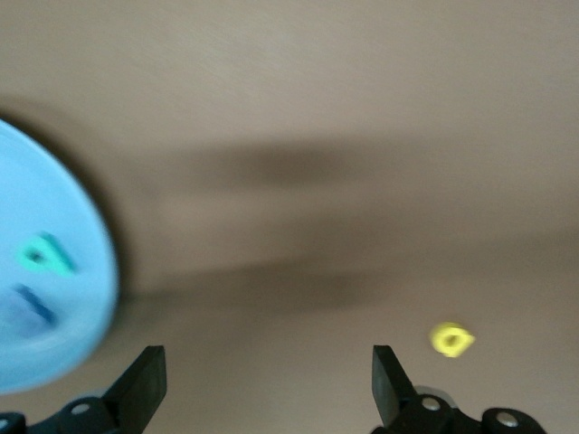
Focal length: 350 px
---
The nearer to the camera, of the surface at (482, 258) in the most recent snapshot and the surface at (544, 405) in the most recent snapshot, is the surface at (482, 258) in the most recent snapshot.
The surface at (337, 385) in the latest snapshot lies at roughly 284 mm from the camera.
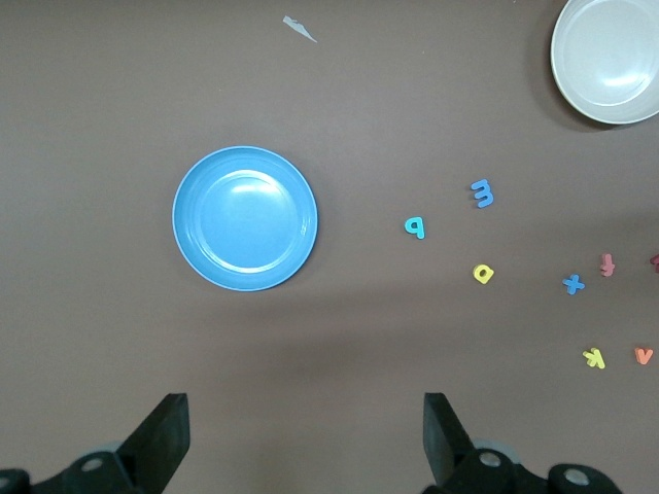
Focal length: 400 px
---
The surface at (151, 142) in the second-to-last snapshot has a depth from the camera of 220 mm.
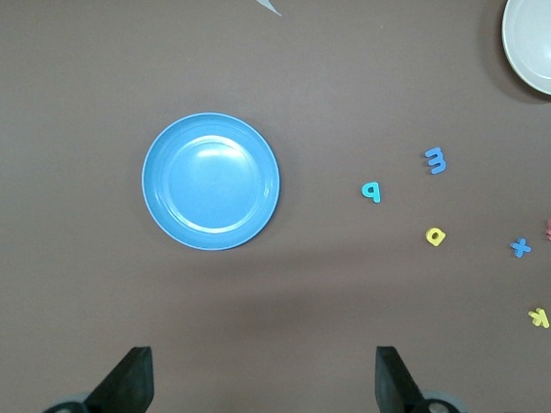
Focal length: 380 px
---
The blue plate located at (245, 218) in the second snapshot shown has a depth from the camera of 558 mm.
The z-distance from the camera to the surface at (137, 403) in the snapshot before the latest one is 591 mm.
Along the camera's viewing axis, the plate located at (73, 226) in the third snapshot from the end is 223 mm out.
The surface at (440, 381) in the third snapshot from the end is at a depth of 288 mm.
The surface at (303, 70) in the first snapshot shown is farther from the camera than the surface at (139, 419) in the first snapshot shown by 88 mm.
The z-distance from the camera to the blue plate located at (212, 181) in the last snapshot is 563 mm.
